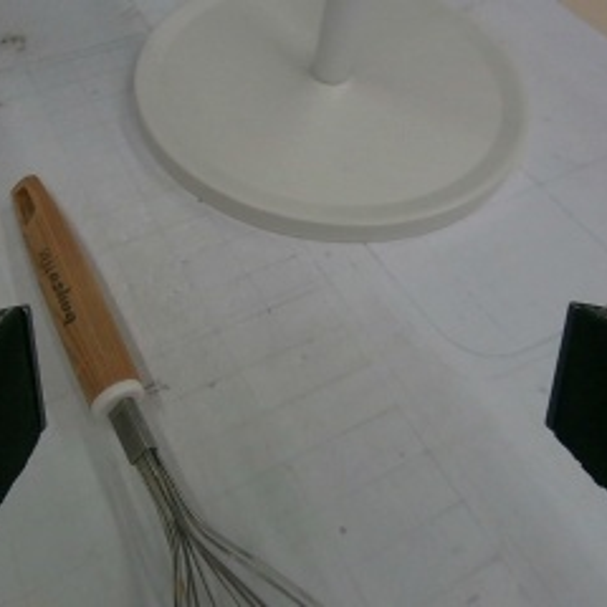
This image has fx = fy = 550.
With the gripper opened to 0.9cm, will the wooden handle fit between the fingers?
No.
